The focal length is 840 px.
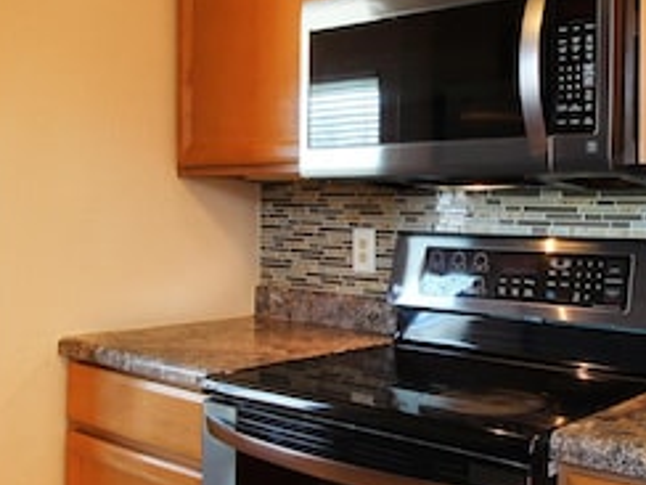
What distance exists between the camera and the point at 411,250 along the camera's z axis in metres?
2.03

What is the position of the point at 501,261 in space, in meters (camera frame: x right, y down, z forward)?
(0.40, 0.04, 1.83)

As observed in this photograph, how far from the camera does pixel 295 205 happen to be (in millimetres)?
2504

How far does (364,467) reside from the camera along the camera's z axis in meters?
1.36

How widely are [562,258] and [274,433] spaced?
2.23 feet

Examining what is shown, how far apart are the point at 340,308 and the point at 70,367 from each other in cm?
68

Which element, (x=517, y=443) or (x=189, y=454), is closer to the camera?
(x=517, y=443)

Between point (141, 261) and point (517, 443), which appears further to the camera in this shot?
point (141, 261)

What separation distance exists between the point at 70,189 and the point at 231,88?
461 mm

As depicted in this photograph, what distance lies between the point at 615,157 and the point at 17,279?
1.42 metres

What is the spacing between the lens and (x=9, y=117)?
2.11 metres

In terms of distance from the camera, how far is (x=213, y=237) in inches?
98.4

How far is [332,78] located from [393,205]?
0.46 meters

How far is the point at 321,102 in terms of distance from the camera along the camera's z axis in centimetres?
189

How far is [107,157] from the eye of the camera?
7.49ft

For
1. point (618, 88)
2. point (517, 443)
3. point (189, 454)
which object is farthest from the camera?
point (189, 454)

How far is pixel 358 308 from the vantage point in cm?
227

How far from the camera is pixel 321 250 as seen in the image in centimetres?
241

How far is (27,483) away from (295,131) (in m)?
1.05

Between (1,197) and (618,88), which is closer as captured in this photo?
(618,88)

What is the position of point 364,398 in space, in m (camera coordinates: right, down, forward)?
(0.07, 0.27, 1.44)

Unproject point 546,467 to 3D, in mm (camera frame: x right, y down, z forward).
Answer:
(313, 316, 1137)

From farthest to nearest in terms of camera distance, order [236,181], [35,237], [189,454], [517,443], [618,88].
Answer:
[236,181] → [35,237] → [189,454] → [618,88] → [517,443]
